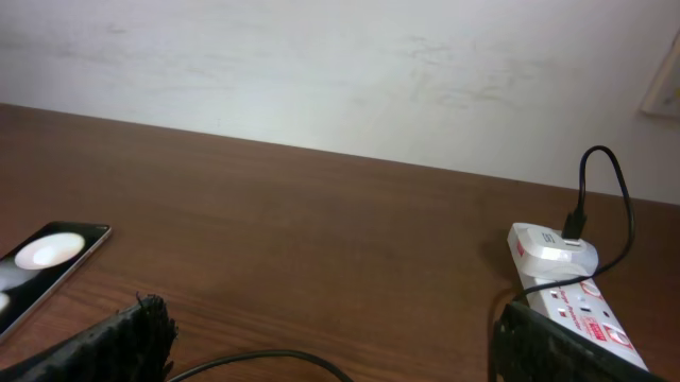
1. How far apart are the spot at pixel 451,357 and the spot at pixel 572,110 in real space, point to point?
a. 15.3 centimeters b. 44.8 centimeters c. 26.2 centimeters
b
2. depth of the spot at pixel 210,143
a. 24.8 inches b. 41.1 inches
a
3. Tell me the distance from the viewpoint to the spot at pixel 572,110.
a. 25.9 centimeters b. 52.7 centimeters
b
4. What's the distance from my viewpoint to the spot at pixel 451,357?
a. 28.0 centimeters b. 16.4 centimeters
a
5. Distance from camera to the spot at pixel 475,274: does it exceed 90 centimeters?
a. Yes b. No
b
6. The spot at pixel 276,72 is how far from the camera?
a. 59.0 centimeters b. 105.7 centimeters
a
